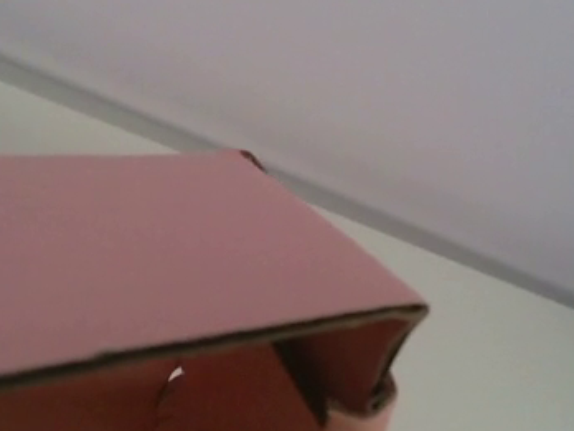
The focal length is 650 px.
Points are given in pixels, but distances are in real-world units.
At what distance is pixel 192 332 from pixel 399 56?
40.0cm

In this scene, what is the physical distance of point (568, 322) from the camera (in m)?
0.558

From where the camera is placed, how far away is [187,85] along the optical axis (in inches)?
17.08

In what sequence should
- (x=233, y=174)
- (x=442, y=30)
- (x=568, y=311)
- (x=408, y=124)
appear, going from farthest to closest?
(x=568, y=311) → (x=408, y=124) → (x=442, y=30) → (x=233, y=174)

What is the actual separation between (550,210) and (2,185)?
1.758 ft

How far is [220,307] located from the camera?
0.050 metres

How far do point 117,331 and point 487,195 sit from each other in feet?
1.679

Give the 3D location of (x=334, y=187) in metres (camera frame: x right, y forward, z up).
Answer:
(0.036, 0.508, 0.022)

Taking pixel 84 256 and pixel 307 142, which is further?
pixel 307 142

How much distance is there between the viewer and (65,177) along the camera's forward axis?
7.0cm

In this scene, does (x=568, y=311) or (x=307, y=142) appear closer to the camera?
(x=307, y=142)

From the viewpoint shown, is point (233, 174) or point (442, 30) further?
point (442, 30)

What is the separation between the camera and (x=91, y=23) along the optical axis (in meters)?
0.396

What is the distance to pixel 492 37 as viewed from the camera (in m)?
0.414

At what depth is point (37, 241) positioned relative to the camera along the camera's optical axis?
56 mm

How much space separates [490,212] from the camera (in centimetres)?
54.3

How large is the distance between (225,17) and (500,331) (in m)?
0.307

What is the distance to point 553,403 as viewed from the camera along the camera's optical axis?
476 mm

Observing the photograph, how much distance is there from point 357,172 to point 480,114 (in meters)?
0.099

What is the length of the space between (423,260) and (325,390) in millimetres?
456

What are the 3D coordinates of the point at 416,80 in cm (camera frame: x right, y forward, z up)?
(8.6, 43.9, 9.1)

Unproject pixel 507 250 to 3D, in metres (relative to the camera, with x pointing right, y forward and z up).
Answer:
(0.192, 0.572, -0.030)

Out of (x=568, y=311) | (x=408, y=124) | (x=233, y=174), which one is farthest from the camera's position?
(x=568, y=311)
